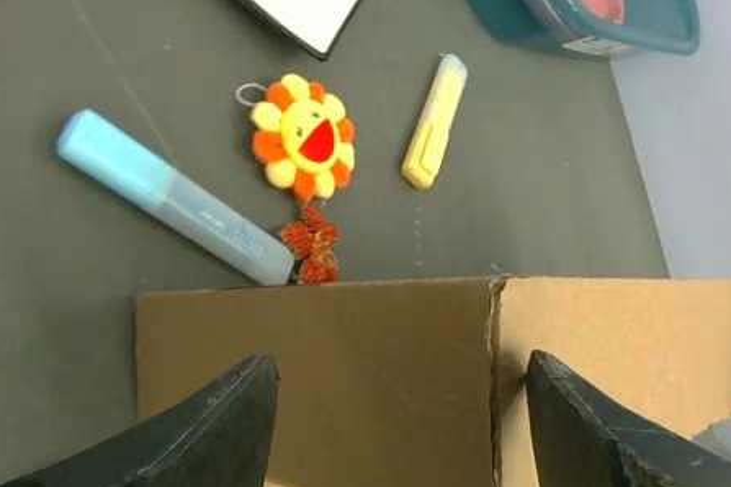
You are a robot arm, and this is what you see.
1. To tow the light blue marker at column 94, row 142 toward the nearer side edge of the picture, do you pull it right?
no
2. A stop to keep the light blue marker at column 94, row 142 from being dragged toward the gripper should go on which side of the light blue marker at column 94, row 142, left or right, in the camera's view?
right
